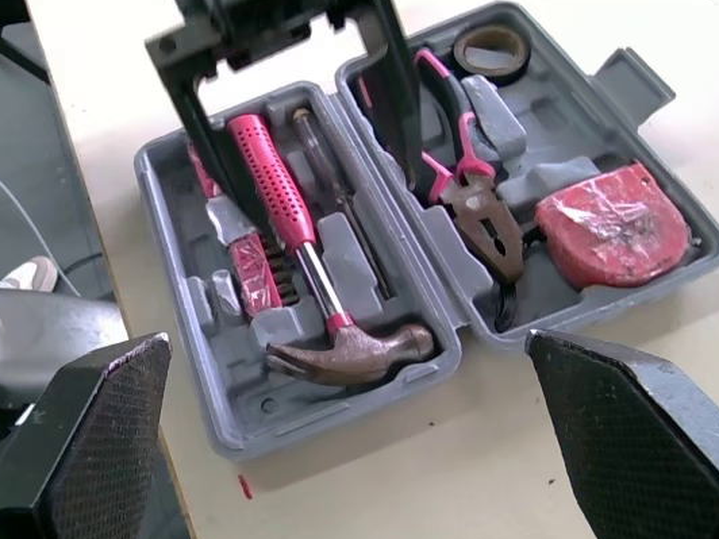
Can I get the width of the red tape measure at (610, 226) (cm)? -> Approx. 5.9 cm
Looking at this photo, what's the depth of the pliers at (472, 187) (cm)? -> Approx. 27.0 cm
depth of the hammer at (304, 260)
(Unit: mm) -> Approx. 271 mm
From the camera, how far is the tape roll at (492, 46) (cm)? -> Approx. 31.6 cm
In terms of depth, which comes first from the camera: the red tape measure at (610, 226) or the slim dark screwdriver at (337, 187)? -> The red tape measure
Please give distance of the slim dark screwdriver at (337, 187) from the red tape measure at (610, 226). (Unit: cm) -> Approx. 13.5 cm
